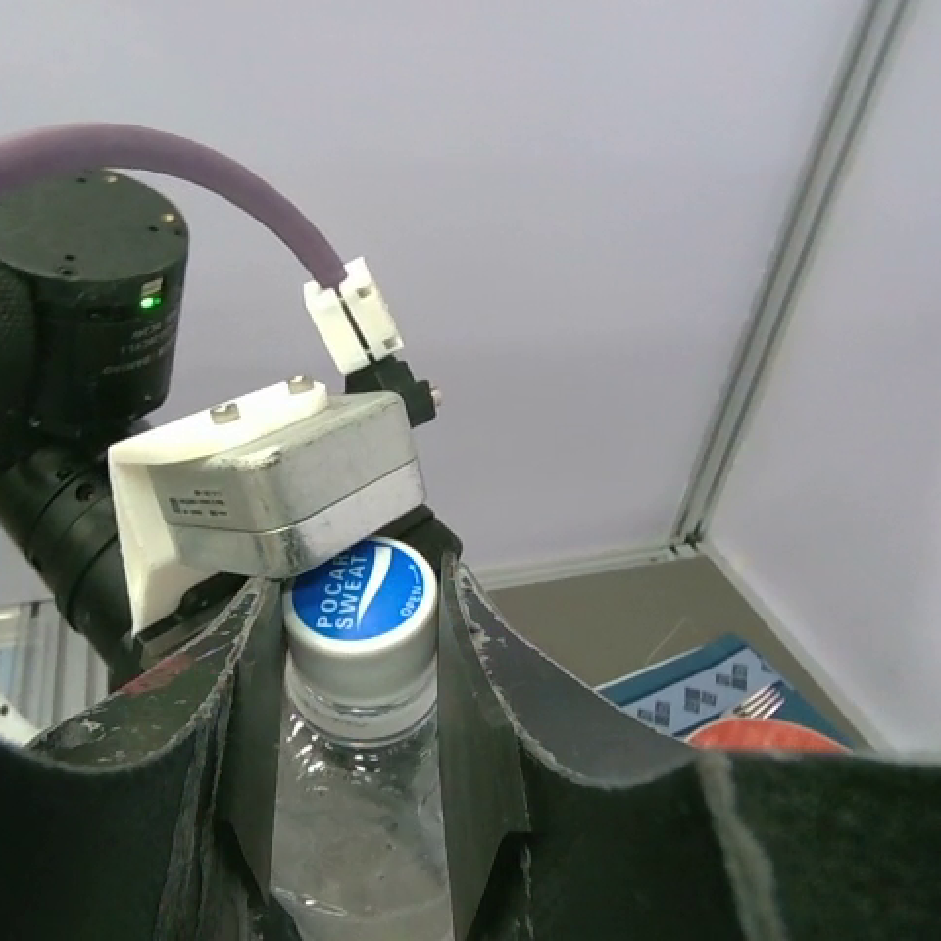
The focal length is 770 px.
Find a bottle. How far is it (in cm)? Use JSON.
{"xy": [357, 828], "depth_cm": 16.4}
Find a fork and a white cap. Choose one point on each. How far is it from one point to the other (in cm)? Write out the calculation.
Fork: at (767, 700), depth ≈ 76.4 cm
White cap: at (363, 622), depth ≈ 12.8 cm
Difference in the image plane ≈ 43.8 cm
Depth difference = 76.4 - 12.8 = 63.6 cm
Total distance = √(difference in the image plane² + depth difference²) = √(43.8² + 63.6²) = 77.2 cm
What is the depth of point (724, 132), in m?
0.696
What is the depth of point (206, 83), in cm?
56.5
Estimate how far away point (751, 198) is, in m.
0.746
